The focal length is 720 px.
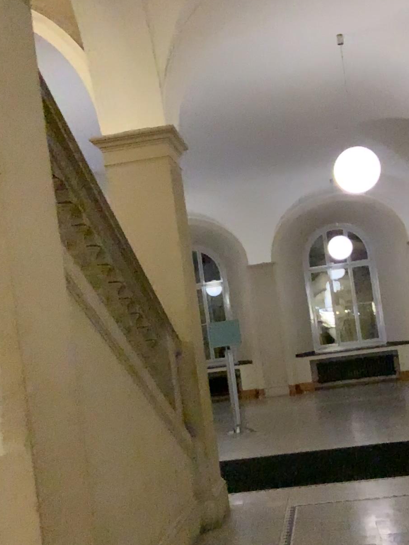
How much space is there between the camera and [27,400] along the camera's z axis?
2.61 m

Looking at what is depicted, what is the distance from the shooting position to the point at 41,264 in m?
2.85

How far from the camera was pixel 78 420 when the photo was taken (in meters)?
3.22

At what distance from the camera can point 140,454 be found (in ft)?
14.6

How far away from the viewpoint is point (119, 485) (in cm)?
395

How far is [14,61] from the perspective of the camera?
9.76 feet

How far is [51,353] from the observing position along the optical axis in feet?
9.00

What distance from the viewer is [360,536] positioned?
4.83 meters

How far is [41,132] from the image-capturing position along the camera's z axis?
312 centimetres
